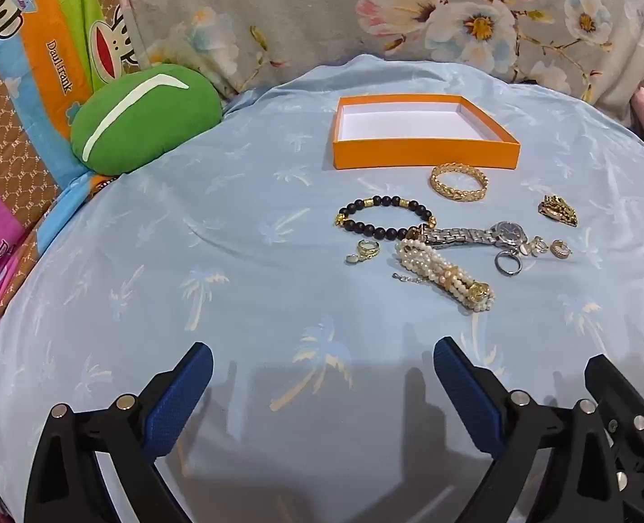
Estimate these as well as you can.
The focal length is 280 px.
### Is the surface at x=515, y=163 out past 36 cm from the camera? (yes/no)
no

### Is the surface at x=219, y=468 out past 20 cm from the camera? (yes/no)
no

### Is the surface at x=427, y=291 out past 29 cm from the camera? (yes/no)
no

